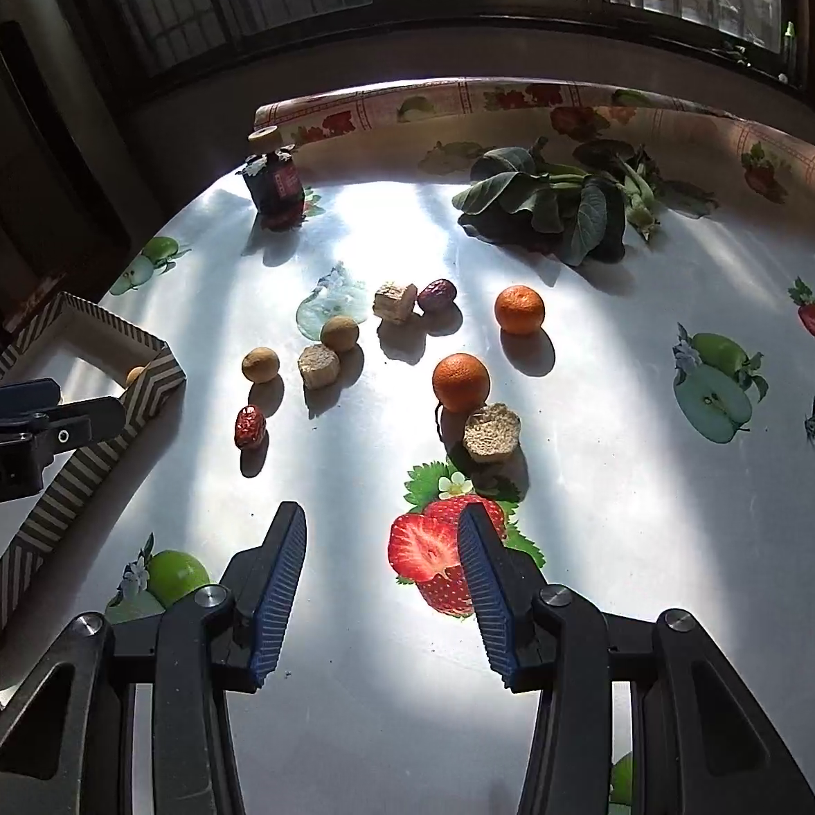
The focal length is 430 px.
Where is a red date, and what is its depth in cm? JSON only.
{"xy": [250, 428], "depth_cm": 24.2}
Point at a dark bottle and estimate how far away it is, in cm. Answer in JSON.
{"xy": [269, 172], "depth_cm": 38.4}
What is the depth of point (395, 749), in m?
0.143
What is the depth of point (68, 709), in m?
0.041
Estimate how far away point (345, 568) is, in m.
0.199
